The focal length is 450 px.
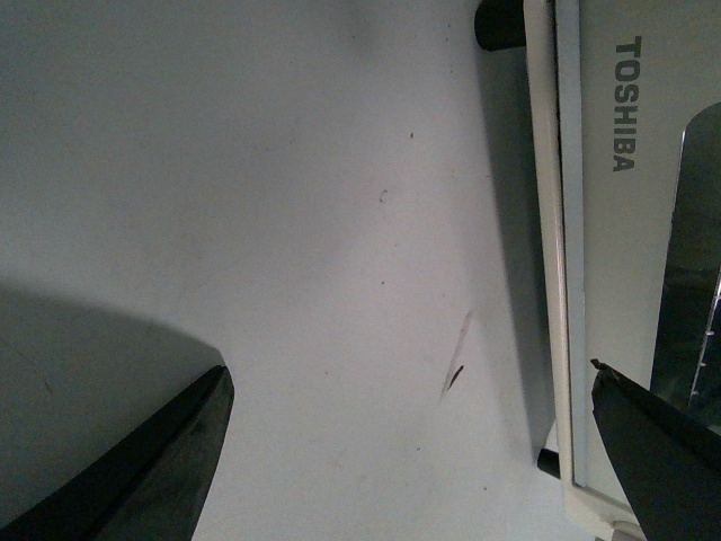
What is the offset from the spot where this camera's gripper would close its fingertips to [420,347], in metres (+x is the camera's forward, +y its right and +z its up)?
(0.060, 0.013, -0.004)

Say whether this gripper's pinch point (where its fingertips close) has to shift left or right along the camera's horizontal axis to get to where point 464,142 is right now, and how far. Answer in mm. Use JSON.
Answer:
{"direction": "right", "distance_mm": 27}

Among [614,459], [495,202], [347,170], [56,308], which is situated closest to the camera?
[56,308]

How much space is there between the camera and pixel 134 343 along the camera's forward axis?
0.265 ft

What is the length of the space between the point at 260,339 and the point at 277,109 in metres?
0.050

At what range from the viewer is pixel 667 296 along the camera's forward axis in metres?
0.162

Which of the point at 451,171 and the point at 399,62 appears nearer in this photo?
the point at 399,62

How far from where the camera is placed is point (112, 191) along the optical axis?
0.237 feet

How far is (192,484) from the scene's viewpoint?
0.083 metres

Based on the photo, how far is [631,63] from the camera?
12.4cm

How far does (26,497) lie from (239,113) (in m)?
0.076

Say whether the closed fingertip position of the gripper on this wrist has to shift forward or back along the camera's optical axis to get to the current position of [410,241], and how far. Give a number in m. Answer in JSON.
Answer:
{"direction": "forward", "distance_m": 0.040}

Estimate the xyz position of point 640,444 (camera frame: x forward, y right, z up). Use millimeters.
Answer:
(84, 53, -32)

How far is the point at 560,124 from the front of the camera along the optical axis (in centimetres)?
14.4

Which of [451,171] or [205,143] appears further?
[451,171]

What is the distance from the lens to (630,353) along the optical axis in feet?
0.614

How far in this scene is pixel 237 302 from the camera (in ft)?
0.314

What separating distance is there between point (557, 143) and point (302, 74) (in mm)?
93

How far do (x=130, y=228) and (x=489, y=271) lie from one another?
0.153 m

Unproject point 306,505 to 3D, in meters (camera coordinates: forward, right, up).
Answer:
(0.128, -0.015, -0.065)

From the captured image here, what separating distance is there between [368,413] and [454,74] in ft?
0.366

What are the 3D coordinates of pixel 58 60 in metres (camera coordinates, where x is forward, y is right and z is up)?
(0.064, -0.043, 0.031)

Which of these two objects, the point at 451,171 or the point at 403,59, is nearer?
the point at 403,59

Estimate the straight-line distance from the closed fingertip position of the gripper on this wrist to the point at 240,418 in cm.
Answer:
3.8

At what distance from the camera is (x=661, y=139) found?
0.429ft

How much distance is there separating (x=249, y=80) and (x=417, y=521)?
7.16 inches

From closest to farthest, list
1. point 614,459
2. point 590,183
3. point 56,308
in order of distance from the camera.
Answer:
point 56,308 < point 614,459 < point 590,183
